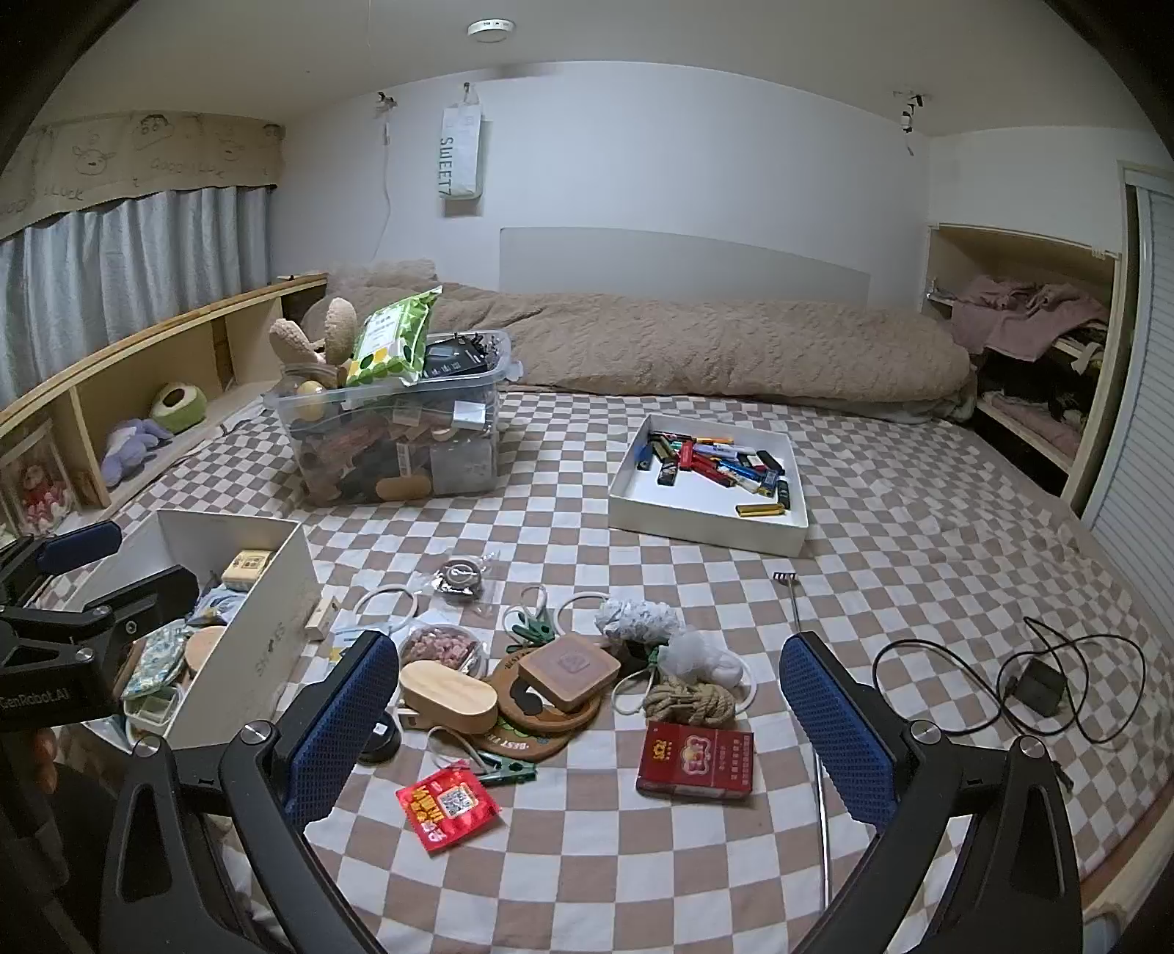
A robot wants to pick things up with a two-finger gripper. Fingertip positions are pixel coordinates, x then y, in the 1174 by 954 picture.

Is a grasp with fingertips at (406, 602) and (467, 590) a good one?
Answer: No

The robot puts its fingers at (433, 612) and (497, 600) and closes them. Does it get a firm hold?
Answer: No

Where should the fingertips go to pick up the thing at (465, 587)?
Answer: [[431, 594], [491, 582]]

